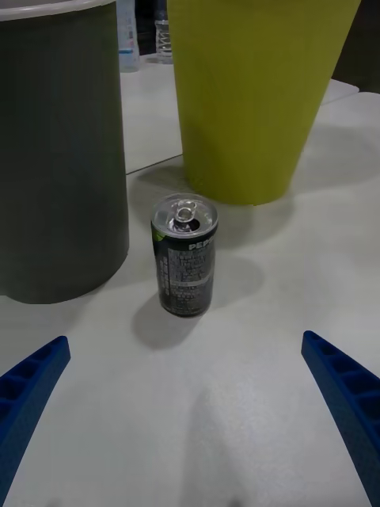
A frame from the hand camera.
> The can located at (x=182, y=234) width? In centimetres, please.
4.8 cm
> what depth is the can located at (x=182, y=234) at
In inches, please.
8.9 in
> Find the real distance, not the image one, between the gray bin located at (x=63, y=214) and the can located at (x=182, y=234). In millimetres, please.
95 mm
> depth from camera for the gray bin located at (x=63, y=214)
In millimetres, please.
241 mm
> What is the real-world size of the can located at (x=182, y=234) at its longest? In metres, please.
0.112 m
